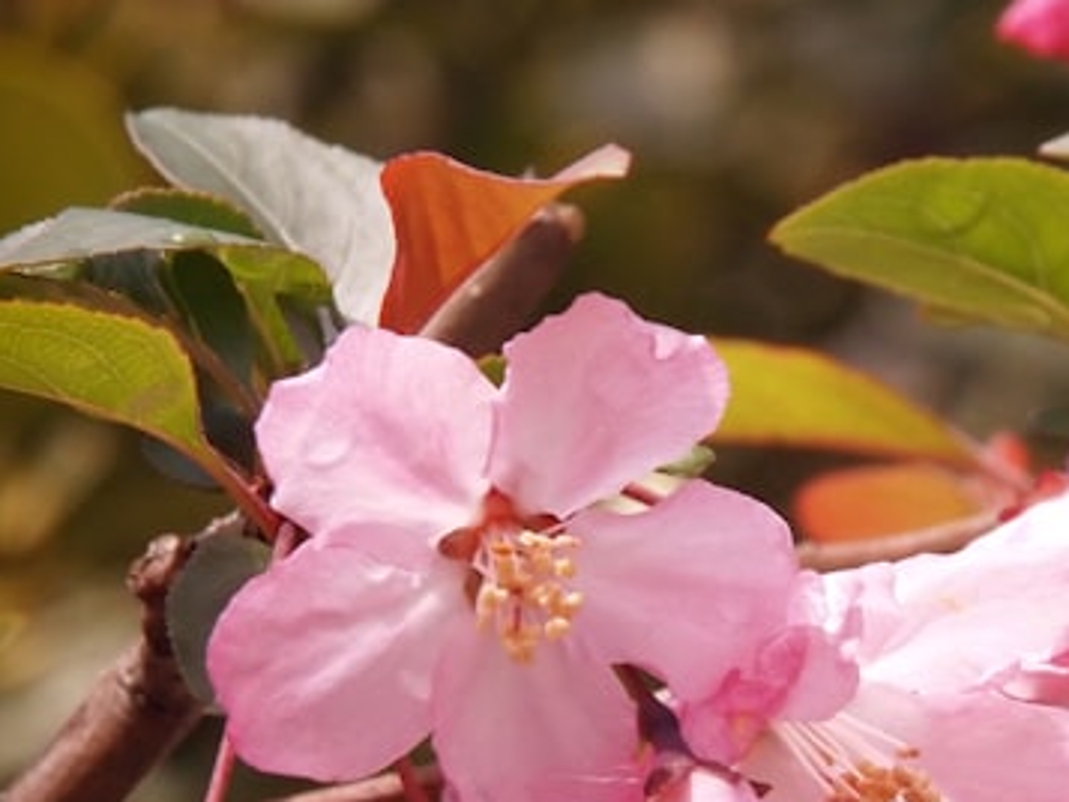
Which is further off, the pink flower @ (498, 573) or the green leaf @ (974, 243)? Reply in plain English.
Of the pink flower @ (498, 573) and the green leaf @ (974, 243), the one sitting further away is the green leaf.
